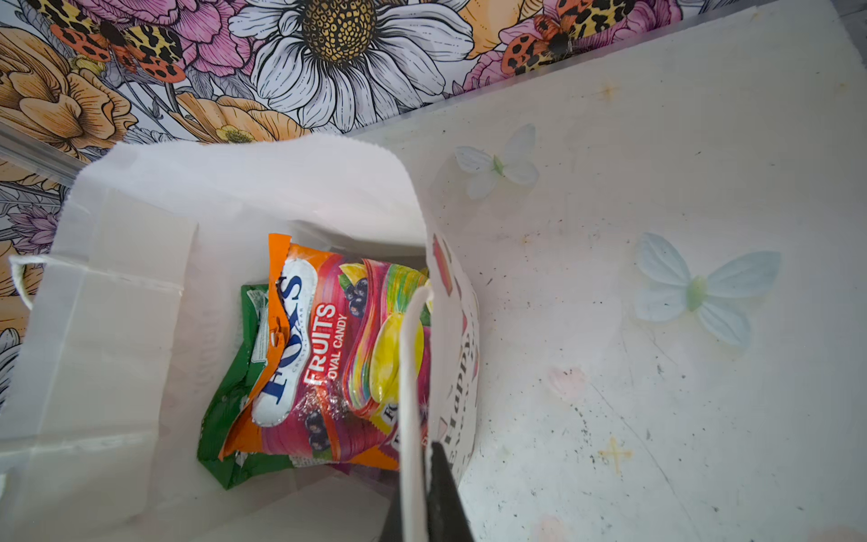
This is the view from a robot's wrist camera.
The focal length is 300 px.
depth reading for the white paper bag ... 158 millimeters.
